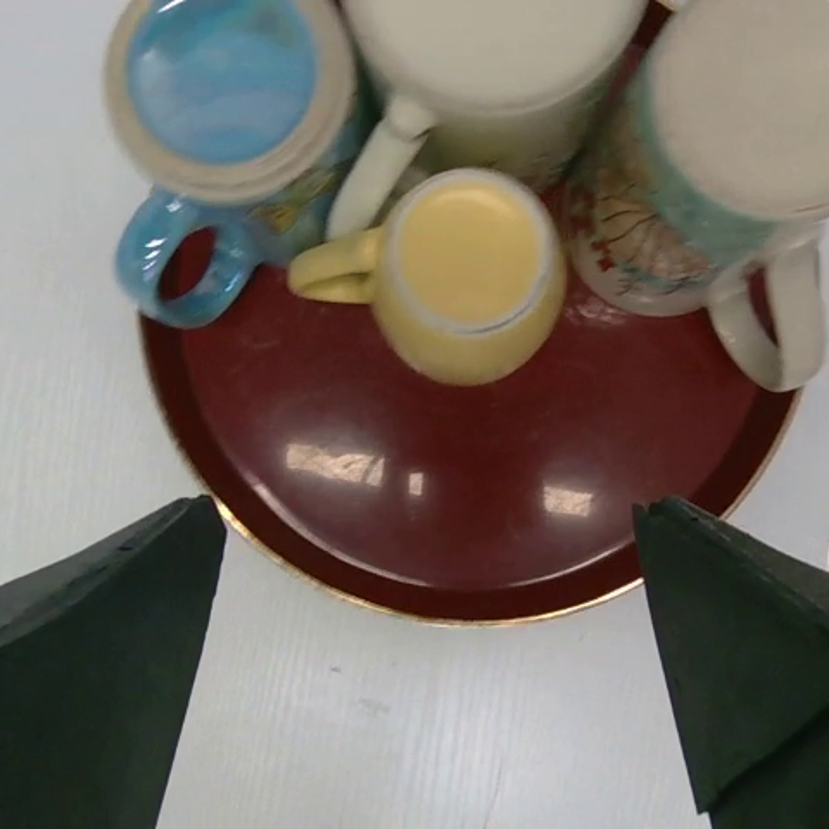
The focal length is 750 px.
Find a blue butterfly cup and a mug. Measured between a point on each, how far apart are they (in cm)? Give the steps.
Blue butterfly cup: at (240, 121), depth ≈ 24.0 cm
Mug: at (455, 272), depth ≈ 25.0 cm
Gap across the image ≈ 8.4 cm
Depth gap = 25.0 − 24.0 = 1.0 cm
Distance = √(gap across the image² + depth gap²) = √(8.4² + 1.0²) = 8.5 cm
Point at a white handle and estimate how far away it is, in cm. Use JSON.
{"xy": [779, 379], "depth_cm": 31.0}
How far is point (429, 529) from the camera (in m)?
0.35
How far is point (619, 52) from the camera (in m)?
0.24
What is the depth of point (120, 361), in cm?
36.3
